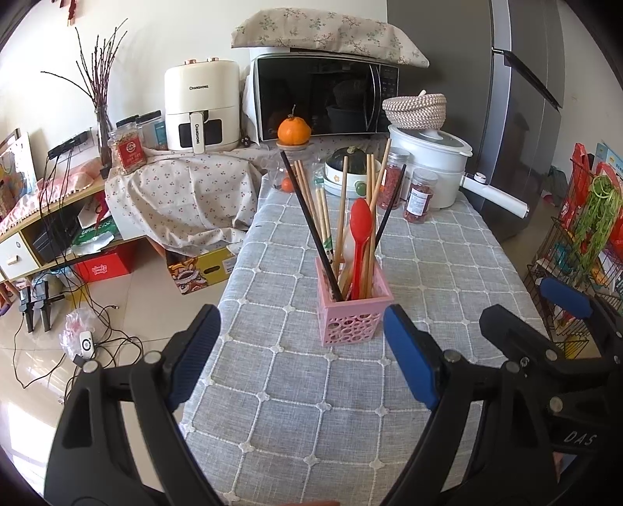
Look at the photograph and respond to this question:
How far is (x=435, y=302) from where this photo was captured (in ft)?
1.123

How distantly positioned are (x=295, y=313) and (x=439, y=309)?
0.233 m

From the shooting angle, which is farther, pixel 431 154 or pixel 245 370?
pixel 431 154

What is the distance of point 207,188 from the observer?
631mm

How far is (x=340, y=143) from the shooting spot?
70.7 cm

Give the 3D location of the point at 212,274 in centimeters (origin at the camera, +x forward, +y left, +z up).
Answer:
(76.0, 29.6, -9.7)

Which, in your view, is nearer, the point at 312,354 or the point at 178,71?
the point at 312,354

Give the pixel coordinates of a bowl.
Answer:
(349, 170)

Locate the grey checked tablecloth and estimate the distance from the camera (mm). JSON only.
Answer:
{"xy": [295, 397], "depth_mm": 240}

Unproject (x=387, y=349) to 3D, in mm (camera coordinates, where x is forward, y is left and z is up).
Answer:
(287, -116, -141)

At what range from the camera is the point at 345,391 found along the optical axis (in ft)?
0.804

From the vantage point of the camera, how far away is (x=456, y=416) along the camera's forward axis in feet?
0.139

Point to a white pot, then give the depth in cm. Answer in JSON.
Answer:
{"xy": [432, 166], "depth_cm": 47.1}

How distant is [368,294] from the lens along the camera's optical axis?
27.9cm

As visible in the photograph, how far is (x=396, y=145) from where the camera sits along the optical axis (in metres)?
0.523

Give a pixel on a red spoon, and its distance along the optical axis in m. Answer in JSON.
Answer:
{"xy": [358, 241], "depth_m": 0.243}

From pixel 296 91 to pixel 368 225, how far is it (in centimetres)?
50.8

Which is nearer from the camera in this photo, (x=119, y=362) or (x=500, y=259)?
(x=500, y=259)

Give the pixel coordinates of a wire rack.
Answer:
(576,249)

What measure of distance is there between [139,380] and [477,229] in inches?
26.32

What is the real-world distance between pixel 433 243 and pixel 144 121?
88.9 centimetres

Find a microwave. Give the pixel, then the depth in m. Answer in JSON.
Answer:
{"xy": [323, 97], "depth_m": 0.583}

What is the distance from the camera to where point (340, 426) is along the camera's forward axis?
21.0cm
